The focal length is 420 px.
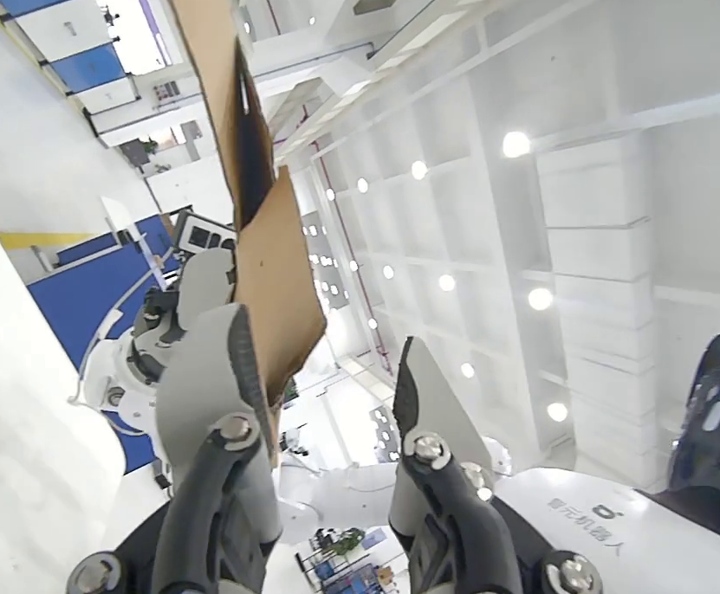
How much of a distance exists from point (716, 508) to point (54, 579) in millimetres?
689

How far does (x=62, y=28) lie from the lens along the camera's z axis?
4.33 m

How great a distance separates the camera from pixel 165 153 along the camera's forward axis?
22.871 feet

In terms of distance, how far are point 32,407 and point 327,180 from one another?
8008 millimetres

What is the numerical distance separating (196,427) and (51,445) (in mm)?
516

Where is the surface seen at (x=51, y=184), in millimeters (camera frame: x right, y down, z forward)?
(-2584, -956, 3380)

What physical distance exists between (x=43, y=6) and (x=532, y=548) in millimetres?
5754

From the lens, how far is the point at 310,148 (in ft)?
26.95

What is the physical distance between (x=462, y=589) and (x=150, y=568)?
0.184 ft

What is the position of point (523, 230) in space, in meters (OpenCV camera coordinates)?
(1.883, -0.754, 4.989)

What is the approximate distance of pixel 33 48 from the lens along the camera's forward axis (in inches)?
178.29

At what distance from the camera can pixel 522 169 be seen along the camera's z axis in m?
4.95

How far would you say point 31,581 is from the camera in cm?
31.0

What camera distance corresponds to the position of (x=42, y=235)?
8.873ft

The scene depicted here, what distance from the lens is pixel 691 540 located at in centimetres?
33.8

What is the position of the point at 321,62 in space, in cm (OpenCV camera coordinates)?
(-51.8, -313.6, 588.3)

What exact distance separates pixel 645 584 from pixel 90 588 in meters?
0.40

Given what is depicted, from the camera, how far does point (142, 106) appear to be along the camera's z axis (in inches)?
245.33
